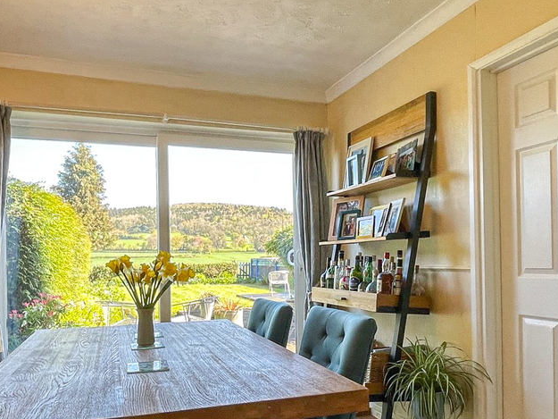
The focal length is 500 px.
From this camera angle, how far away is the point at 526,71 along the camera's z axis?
2.60 m

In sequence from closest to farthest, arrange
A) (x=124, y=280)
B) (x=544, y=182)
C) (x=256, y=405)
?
1. (x=256, y=405)
2. (x=124, y=280)
3. (x=544, y=182)

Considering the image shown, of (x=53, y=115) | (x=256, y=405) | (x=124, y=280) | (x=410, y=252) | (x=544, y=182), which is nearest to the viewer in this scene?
(x=256, y=405)

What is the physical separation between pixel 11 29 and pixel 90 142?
0.92 meters

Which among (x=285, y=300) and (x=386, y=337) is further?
(x=285, y=300)

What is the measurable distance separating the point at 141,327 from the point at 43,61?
2.41 m

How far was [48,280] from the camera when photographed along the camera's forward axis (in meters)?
3.59

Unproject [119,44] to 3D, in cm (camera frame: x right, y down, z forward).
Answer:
(-104, -105, 337)

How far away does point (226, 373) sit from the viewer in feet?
4.99

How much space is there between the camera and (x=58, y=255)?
3634mm

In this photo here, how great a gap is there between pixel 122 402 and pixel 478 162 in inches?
86.7

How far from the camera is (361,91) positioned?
12.8ft

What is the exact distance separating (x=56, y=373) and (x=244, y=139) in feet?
9.55

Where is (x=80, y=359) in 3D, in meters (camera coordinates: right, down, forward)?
(-0.73, 0.55, 1.77)

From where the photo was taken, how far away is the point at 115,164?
385 centimetres

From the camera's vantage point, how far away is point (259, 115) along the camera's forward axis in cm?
416

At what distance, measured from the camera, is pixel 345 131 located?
162 inches

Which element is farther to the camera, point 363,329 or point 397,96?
point 397,96

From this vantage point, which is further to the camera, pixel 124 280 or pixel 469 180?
pixel 469 180

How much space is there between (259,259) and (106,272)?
1.23 metres

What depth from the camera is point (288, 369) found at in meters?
1.57

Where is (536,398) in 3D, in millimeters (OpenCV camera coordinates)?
(1251, 928, 2397)

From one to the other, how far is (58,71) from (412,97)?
2.41 metres
